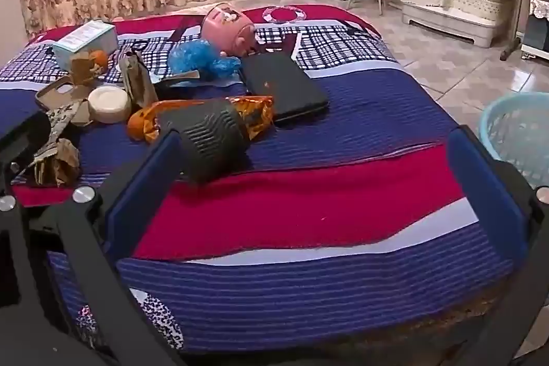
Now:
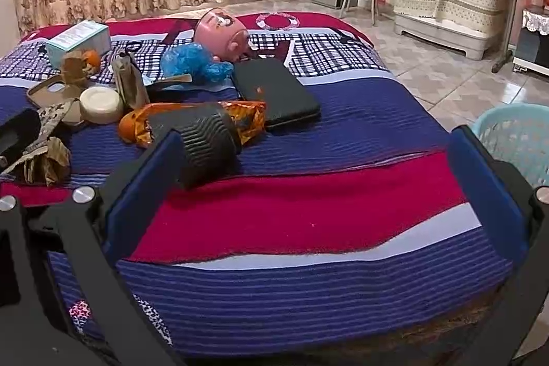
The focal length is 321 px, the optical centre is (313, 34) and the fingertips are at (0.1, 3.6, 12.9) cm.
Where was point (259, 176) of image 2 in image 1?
[269, 170]
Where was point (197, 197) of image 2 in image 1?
[206, 193]
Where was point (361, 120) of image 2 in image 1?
[369, 112]
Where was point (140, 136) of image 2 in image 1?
[149, 134]
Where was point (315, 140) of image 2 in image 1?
[324, 133]
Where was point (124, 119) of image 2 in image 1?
[133, 117]
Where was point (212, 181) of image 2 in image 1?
[222, 177]
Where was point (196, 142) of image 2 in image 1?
[205, 138]
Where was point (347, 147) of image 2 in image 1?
[356, 139]
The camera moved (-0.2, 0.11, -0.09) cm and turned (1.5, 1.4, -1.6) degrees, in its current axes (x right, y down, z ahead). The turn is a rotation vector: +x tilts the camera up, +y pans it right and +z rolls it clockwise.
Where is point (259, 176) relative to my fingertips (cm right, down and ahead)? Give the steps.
Same point in image 1: (269, 170)
Lens distortion: too large to triangulate
Depth by eye ~ 26.4 cm
Right of the camera ~ -4.8 cm
Down from the camera ~ 12.7 cm
From the fingertips = (right, down, depth) - fingertips = (-4.8, 12.7, 26.4) - (0.1, 3.6, 12.9) = (-4.9, 9.1, 13.5) cm
Is that point where the fingertips would close? no
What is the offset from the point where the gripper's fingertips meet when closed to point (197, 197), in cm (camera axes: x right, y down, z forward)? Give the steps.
Same point in image 1: (206, 193)
Lens distortion: too large to triangulate
Depth by eye ~ 23.7 cm
Right of the camera ~ -10.0 cm
Down from the camera ~ 14.0 cm
From the fingertips = (right, down, depth) - fingertips = (-10.0, 14.0, 23.7) - (0.1, 3.6, 12.9) = (-10.1, 10.4, 10.8) cm
Is that point where the fingertips would close? no
